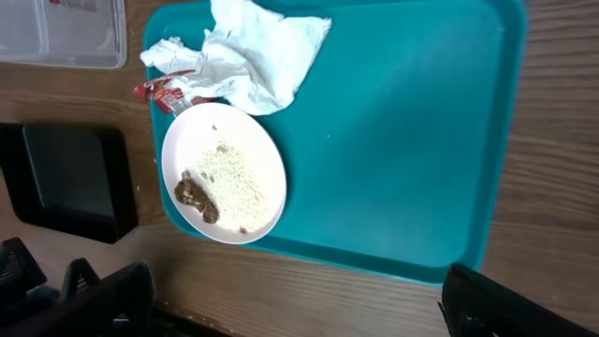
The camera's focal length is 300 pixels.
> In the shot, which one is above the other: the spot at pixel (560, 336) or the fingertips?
the fingertips
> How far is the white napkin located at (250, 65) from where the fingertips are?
~27.9 cm
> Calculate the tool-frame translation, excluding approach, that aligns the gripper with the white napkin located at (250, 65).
left by 5.2 cm; up by 3.6 cm
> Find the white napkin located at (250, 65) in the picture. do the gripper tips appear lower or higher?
lower
